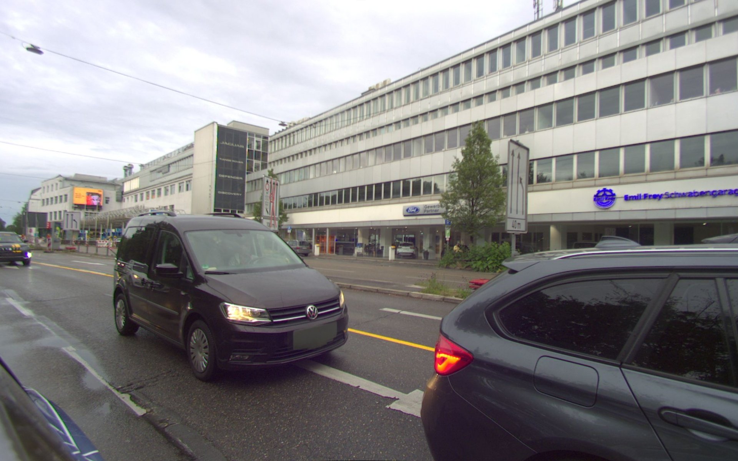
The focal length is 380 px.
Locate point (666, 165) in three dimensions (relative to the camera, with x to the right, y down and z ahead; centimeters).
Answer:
(1826, -372, 2308)

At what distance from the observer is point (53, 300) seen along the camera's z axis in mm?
8760

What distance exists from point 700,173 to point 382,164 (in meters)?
23.6

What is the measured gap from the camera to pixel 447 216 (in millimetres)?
28565

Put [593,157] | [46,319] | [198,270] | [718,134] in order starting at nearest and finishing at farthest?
1. [198,270]
2. [46,319]
3. [718,134]
4. [593,157]

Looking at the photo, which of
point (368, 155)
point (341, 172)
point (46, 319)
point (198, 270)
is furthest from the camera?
point (341, 172)

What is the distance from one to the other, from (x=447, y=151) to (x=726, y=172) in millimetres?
16819

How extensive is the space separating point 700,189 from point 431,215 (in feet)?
55.7

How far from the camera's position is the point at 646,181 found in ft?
67.6

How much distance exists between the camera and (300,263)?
5.32 metres

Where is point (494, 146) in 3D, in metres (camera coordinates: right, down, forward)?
(9.49, -5.84, 27.70)

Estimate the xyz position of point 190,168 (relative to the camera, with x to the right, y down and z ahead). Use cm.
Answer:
(-2961, -1009, 6576)

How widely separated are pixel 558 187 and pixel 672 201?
582 centimetres

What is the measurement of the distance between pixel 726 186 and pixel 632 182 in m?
3.81

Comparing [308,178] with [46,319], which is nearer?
[46,319]

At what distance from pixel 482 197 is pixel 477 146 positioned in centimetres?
364

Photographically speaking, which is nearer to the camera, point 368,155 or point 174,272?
point 174,272

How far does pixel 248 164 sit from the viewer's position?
64.2 metres

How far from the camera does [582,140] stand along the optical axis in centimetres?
2316

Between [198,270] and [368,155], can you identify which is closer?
[198,270]

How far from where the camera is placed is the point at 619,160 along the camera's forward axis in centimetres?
2425

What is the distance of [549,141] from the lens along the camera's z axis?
24.7m

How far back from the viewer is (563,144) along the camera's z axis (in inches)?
945
